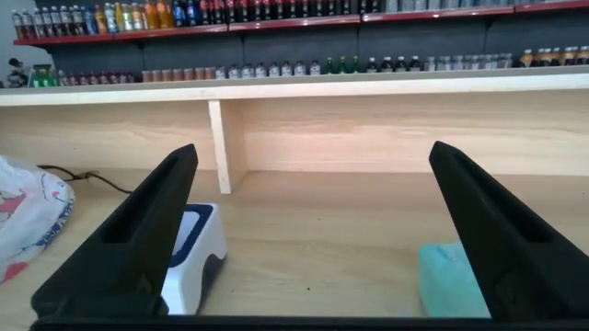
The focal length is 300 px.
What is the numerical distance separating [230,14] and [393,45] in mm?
1020

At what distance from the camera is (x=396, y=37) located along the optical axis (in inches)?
73.10

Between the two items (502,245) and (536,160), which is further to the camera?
(536,160)

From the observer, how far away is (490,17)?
168.7 centimetres

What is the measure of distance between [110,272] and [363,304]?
0.229 m

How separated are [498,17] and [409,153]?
5.844 ft

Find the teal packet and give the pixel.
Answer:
[451,281]

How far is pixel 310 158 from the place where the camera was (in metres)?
0.507

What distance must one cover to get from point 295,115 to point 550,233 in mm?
423

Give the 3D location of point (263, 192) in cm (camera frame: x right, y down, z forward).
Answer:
(-4.3, 4.0, 44.6)

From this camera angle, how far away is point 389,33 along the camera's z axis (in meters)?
1.853

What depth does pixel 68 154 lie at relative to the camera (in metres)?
0.626

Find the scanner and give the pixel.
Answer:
(198, 257)

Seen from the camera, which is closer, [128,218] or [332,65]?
[128,218]

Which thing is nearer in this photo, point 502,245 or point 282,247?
point 502,245

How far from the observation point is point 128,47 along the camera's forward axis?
2089mm

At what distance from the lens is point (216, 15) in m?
1.807

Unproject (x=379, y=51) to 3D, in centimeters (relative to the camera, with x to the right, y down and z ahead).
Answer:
(55.4, -73.3, 191.2)

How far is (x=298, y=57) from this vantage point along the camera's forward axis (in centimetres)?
203.8
